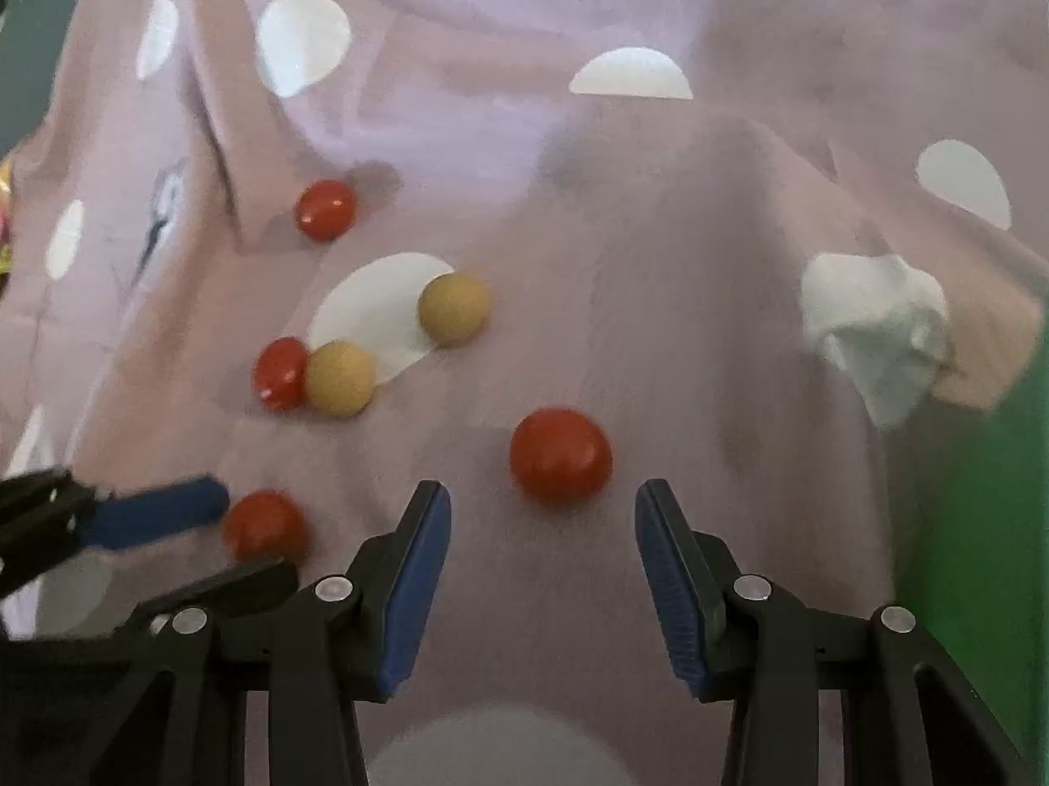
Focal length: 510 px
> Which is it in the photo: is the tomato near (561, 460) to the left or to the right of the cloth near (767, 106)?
left
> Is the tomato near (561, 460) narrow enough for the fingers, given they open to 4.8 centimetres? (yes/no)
yes
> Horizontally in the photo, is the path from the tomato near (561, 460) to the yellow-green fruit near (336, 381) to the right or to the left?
left
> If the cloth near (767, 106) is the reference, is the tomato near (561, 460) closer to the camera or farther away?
closer
